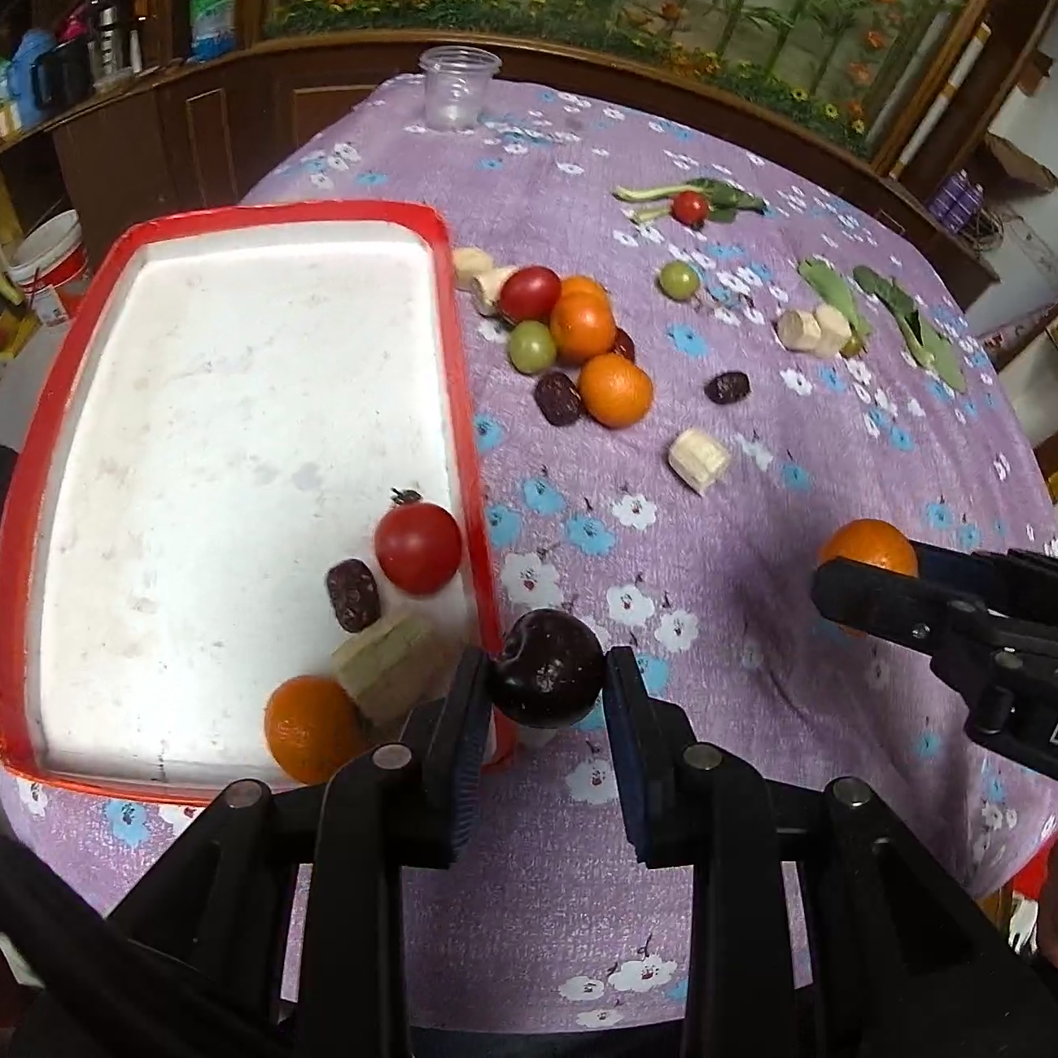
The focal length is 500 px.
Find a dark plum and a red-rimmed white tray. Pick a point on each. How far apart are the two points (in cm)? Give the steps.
Dark plum: pixel (544, 680), depth ≈ 10.8 cm
Red-rimmed white tray: pixel (229, 391), depth ≈ 19.6 cm
Difference across the image ≈ 17.9 cm
Depth difference = 19.6 - 10.8 = 8.8 cm
Total distance = sqrt(difference across the image^2 + depth difference^2) = sqrt(17.9^2 + 8.8^2) = 19.9 cm
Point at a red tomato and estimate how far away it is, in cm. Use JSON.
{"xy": [418, 548], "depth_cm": 16.8}
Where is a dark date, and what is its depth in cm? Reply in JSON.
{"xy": [353, 595], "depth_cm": 16.4}
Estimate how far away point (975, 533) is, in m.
0.268
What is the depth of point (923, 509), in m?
0.286
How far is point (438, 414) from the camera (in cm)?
22.2
